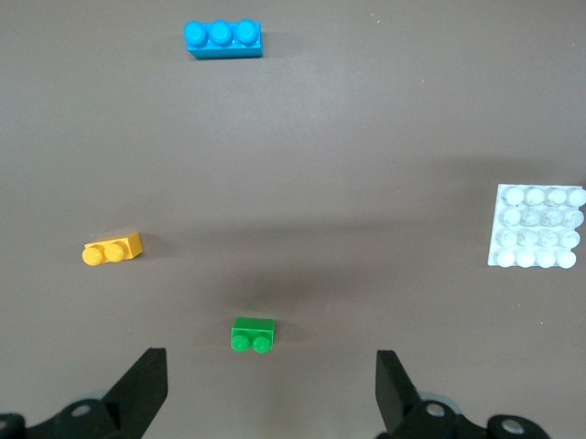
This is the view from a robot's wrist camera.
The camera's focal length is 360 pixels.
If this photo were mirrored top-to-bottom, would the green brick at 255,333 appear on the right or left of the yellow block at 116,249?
right
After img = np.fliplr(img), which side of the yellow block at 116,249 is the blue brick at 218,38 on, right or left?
left
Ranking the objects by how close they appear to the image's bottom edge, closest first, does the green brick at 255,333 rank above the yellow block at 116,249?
yes
